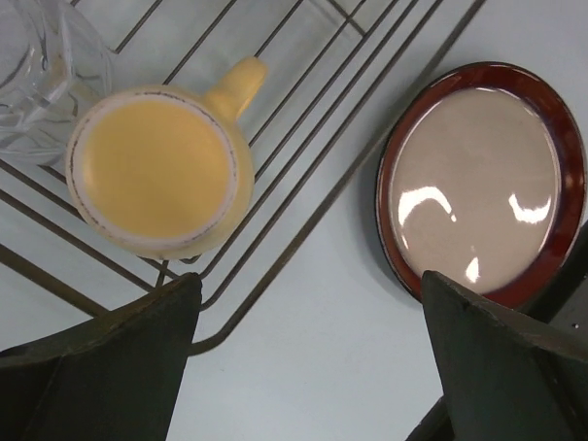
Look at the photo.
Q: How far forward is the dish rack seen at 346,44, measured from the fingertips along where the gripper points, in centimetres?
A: 19.4
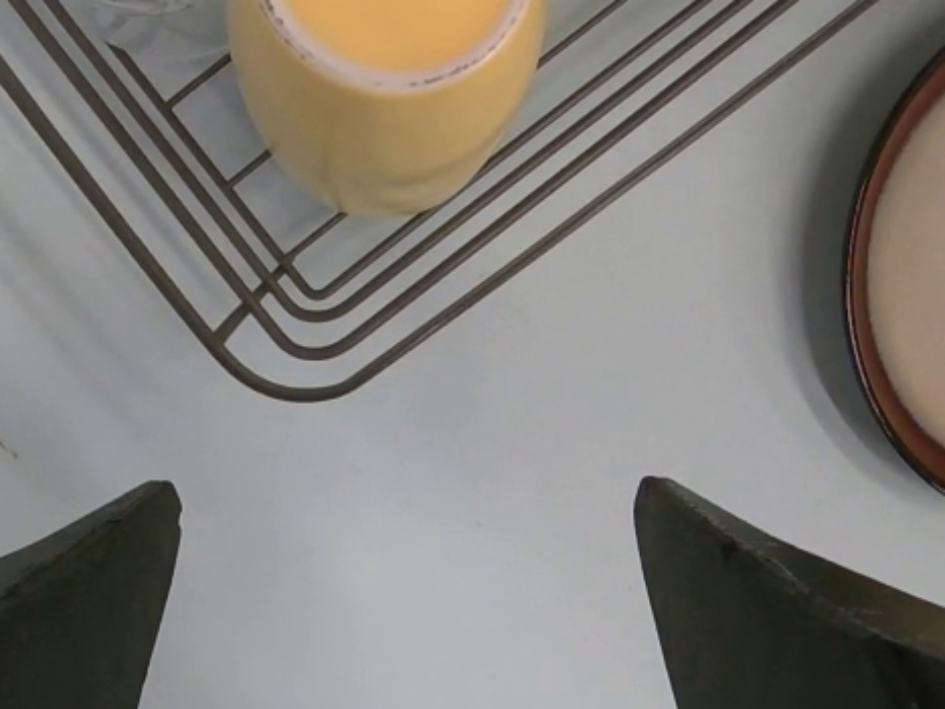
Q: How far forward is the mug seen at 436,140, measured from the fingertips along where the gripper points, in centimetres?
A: 6.3
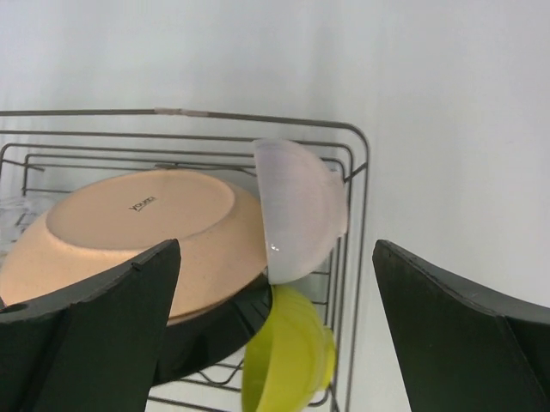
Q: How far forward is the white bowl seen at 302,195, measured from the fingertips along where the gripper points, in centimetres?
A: 7.1
